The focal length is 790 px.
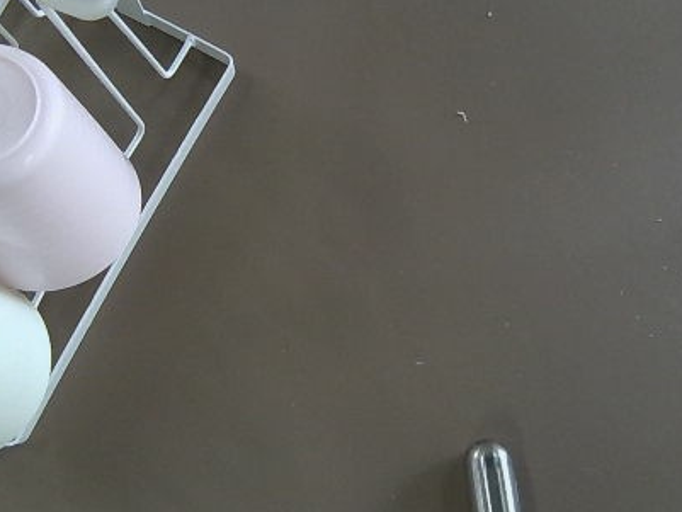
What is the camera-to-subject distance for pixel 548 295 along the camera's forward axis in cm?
42.8

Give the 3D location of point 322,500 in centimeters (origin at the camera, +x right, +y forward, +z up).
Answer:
(-0.9, 40.6, -12.5)

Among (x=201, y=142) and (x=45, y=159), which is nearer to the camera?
(x=45, y=159)

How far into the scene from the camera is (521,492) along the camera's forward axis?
41.2cm

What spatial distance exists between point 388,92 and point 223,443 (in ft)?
0.687

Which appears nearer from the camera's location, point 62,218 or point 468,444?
point 62,218

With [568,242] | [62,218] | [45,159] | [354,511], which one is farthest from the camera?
[568,242]

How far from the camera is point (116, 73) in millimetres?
435

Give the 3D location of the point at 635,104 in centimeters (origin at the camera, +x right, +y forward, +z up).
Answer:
(16.8, 44.7, 8.6)

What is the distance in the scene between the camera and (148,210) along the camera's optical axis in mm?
421

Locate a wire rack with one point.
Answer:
(172, 60)

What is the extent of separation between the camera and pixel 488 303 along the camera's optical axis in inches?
16.77

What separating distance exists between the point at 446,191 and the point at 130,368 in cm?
19.3

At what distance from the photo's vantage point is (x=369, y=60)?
0.445 m

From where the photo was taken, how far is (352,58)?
44.5 centimetres

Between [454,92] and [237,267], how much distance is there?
156 mm

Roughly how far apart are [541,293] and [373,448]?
0.401 ft

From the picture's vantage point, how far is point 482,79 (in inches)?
17.55
